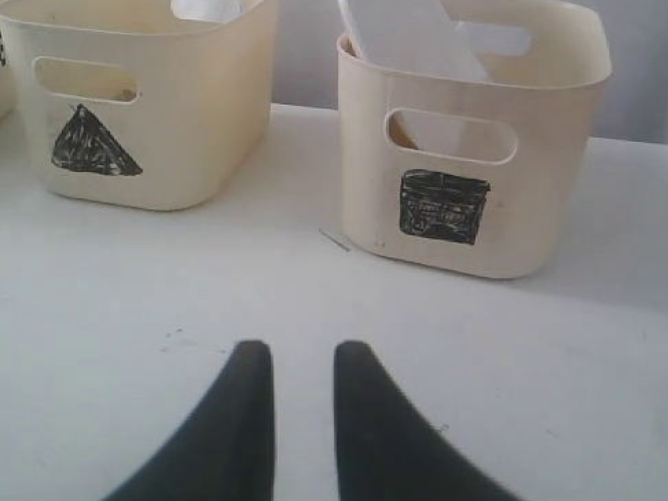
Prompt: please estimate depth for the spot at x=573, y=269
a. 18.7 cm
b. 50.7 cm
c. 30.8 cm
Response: b.

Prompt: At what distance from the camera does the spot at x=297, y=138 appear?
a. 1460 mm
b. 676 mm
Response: b.

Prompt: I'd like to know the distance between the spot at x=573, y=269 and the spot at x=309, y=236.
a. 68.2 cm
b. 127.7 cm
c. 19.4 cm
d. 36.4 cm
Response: c.

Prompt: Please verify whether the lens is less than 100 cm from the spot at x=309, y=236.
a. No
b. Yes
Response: b.

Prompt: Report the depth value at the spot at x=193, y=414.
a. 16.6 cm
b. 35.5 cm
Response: b.

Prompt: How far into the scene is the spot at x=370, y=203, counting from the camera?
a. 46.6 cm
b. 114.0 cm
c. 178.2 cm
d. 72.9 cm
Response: a.

